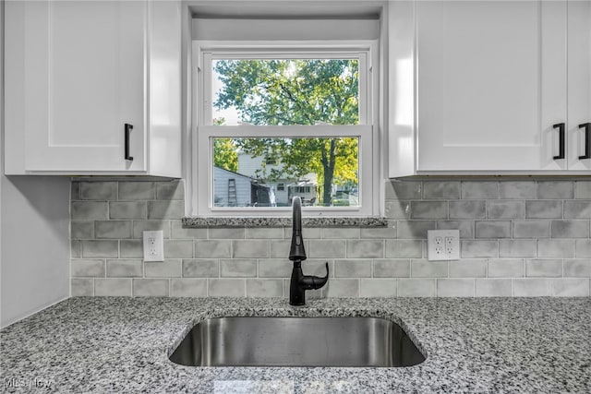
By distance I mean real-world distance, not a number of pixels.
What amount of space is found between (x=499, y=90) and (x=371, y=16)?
25.9 inches

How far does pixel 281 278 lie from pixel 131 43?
962 mm

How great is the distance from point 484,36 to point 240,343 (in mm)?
1306

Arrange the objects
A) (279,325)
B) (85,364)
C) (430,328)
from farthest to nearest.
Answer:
1. (279,325)
2. (430,328)
3. (85,364)

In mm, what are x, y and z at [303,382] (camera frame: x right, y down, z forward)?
(17, 405, 819)

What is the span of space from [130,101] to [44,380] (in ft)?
2.51

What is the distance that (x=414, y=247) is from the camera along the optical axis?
148cm

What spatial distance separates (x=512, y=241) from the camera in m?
1.48

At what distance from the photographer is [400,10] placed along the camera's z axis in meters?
1.32

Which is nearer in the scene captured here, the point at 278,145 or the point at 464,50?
the point at 464,50

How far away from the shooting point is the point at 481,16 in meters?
1.17

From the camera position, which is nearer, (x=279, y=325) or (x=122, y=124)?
(x=122, y=124)

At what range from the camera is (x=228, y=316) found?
4.43ft

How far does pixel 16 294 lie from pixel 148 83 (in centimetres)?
80

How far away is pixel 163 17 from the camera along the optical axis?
1.27 m

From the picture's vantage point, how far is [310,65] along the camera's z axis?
1.62 metres

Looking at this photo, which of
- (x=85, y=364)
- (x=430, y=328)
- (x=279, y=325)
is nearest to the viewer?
(x=85, y=364)

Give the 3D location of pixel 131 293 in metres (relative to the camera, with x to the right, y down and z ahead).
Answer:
(-0.65, 0.38, 1.48)

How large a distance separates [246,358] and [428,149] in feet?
3.13

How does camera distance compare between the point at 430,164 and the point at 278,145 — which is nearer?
the point at 430,164

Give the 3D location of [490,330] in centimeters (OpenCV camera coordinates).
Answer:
(58, 40, 111)

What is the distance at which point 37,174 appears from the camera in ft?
3.82

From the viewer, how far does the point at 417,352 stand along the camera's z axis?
109 centimetres
